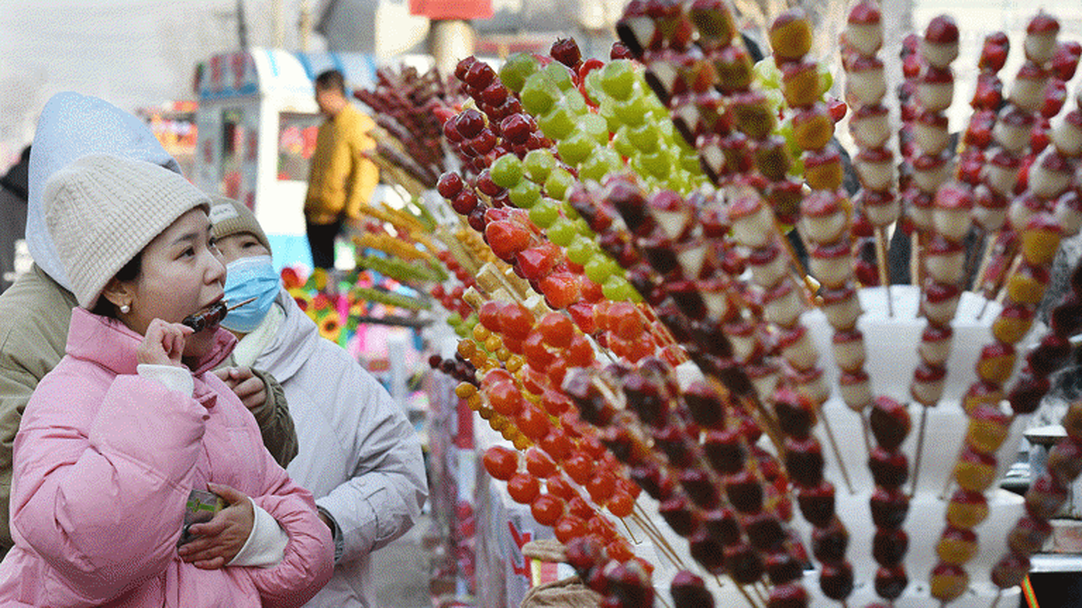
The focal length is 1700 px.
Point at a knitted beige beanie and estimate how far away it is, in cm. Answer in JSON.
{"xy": [110, 216], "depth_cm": 227.6}
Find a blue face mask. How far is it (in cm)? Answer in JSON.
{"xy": [250, 287], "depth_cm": 293.2}
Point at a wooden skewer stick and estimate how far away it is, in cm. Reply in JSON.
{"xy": [919, 449], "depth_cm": 175.3}
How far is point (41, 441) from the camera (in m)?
2.175
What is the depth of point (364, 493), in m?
2.905
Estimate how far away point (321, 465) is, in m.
2.932
